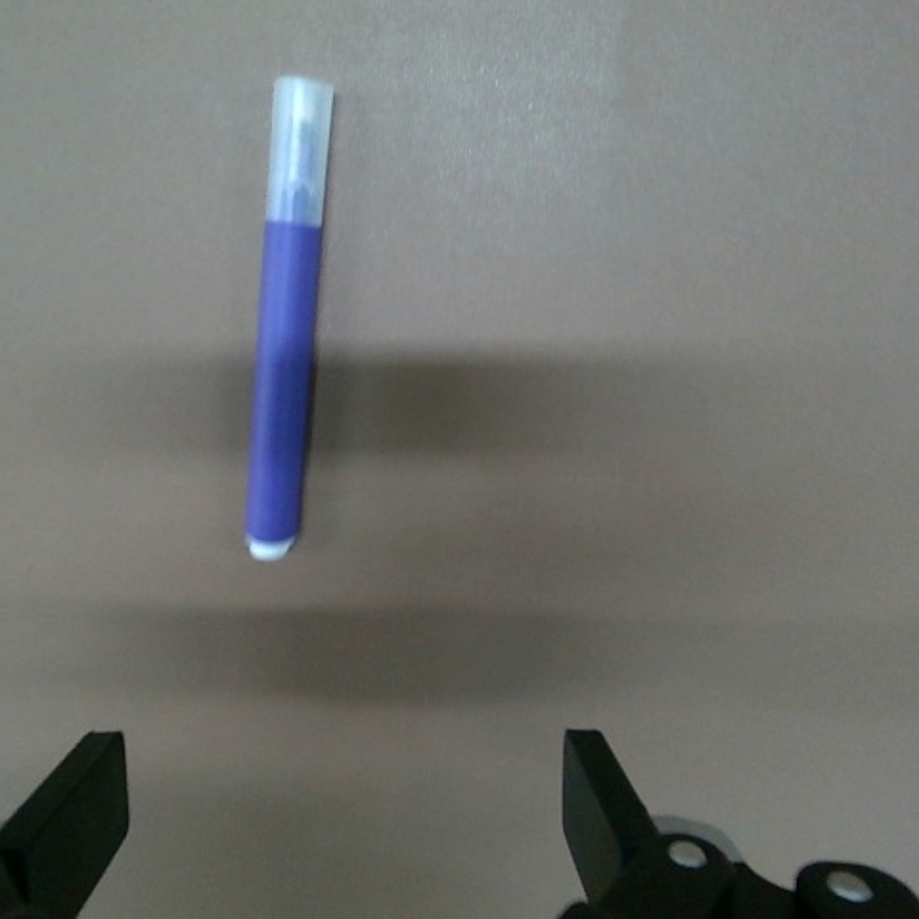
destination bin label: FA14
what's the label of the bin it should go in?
FA14
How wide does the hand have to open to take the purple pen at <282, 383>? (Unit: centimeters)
The purple pen at <282, 383>: about 1.6cm.
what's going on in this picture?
a blue-purple pen or marker with a clear cap is lying on a plain greyish surface, with two black gripper fingers at the bottom.
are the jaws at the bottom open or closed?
they're open
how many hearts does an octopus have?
three
